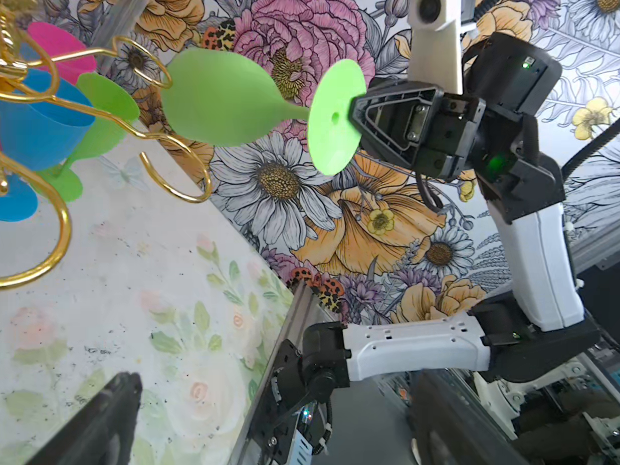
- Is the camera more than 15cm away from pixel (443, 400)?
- No.
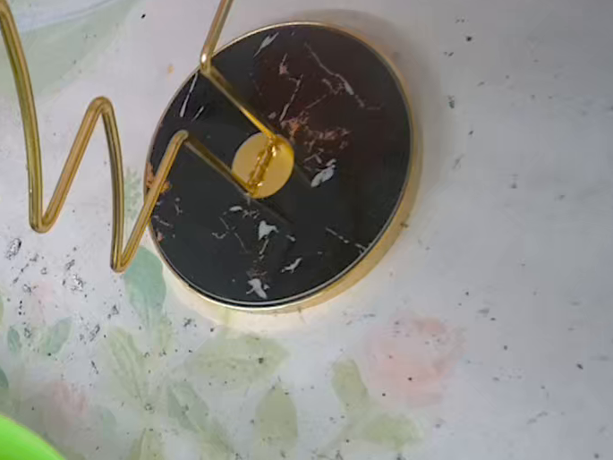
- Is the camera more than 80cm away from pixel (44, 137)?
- No.
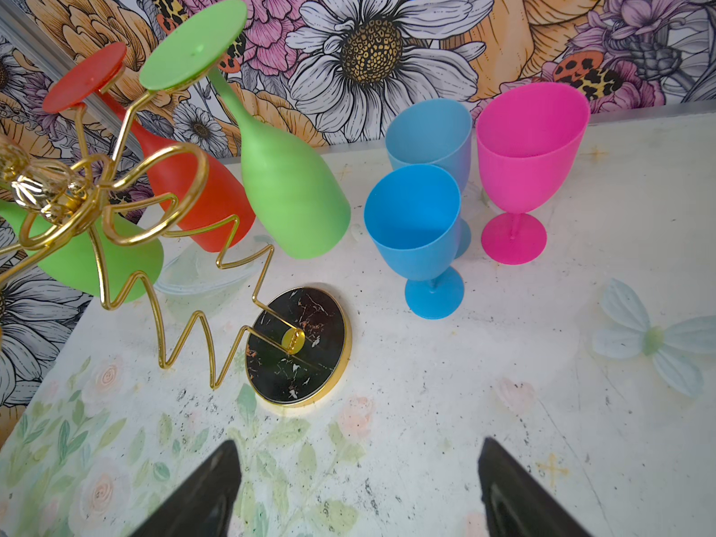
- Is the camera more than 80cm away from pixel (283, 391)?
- No.
